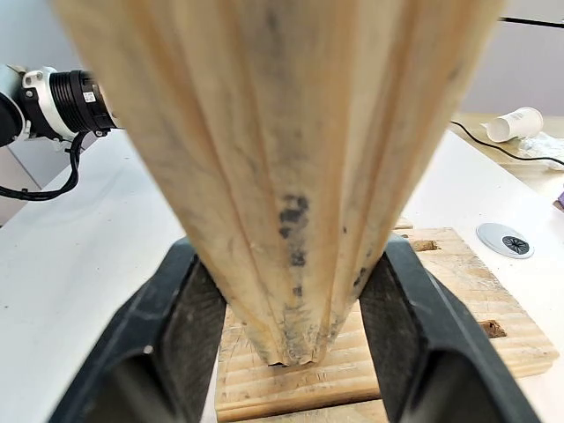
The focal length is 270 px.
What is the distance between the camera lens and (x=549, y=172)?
42.4cm

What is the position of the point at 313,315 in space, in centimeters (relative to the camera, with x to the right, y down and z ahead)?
(0.8, 2.6, 7.6)

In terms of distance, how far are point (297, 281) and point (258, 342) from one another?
0.039 meters

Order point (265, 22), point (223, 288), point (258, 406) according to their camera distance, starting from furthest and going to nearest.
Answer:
point (258, 406) > point (223, 288) > point (265, 22)

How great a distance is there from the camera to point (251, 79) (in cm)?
3.9

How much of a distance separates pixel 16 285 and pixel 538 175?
2.207ft

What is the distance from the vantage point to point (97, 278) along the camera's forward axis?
24.4 centimetres

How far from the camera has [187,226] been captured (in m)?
0.055

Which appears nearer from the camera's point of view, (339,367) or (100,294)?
(339,367)

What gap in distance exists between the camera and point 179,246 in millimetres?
69

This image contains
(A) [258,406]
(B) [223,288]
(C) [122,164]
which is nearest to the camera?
(B) [223,288]

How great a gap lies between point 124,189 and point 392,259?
38.1cm

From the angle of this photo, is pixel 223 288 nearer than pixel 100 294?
Yes

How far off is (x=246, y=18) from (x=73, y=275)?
0.967 feet

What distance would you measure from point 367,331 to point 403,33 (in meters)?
0.067

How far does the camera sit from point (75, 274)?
0.813 feet

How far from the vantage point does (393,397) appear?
6.3 cm

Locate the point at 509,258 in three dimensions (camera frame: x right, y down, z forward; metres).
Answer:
(0.225, 0.035, 0.268)

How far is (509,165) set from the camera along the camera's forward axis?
445mm

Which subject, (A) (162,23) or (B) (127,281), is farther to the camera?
(B) (127,281)

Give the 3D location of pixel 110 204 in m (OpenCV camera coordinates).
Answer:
(-0.215, -0.024, 0.329)

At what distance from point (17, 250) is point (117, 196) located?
0.113m

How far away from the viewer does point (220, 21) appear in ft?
0.114
